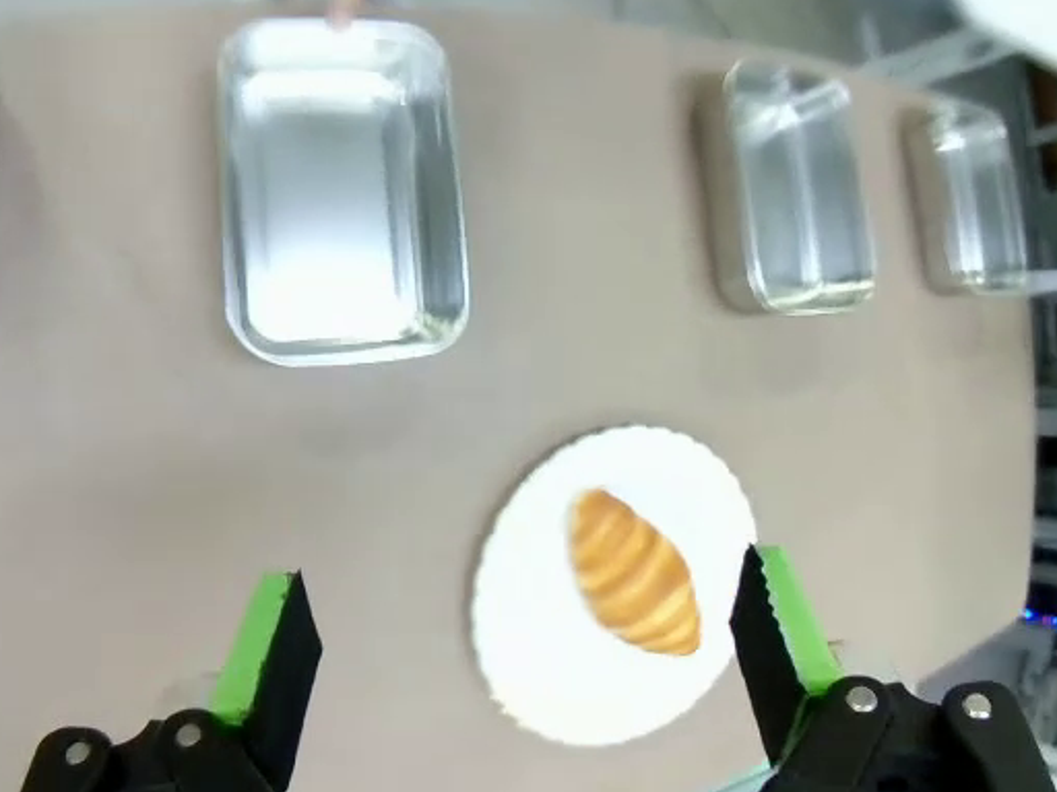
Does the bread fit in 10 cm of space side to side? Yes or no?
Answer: Yes
